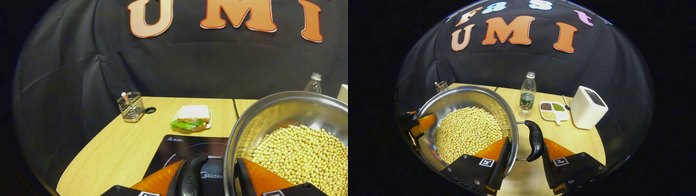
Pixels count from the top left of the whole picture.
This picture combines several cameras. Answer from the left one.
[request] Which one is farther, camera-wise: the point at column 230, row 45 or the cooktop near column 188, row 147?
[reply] The point at column 230, row 45.
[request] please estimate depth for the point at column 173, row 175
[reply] 10.0cm.
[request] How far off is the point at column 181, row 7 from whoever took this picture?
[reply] Somewhere near 51.0cm.
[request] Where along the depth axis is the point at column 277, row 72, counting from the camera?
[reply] I'd say 50.9cm.
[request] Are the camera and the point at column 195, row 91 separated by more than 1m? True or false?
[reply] False.
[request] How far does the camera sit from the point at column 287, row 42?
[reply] 41.2cm or so.
